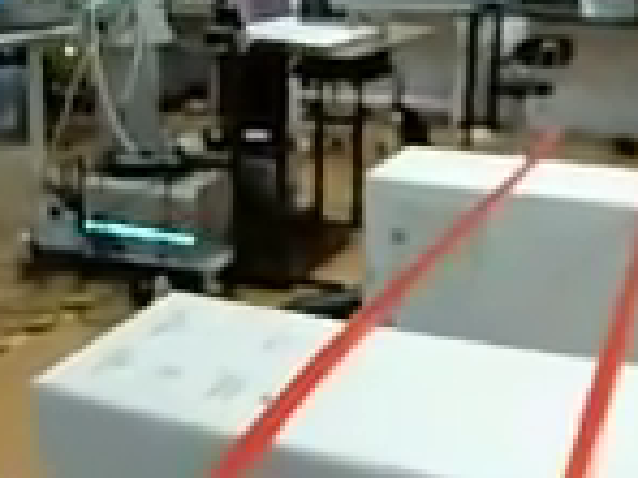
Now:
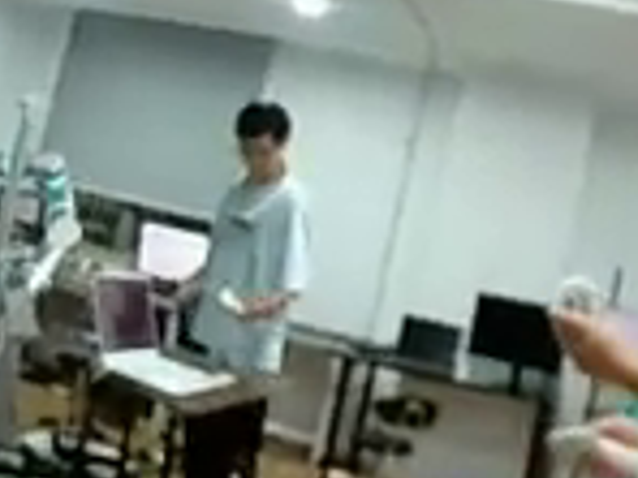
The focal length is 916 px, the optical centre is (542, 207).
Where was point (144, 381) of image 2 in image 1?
[291, 41]
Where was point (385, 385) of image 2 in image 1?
[515, 32]
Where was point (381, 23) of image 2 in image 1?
out of view
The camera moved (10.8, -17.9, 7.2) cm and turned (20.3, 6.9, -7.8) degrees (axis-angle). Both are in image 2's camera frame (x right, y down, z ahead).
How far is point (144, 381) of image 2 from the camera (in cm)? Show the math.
Same point in image 1: (291, 41)
Lens distortion: too large to triangulate
Estimated depth ~ 217.7 cm
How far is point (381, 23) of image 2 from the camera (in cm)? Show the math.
Same point in image 1: out of view, so can't triangulate
Estimated depth ~ 472.0 cm
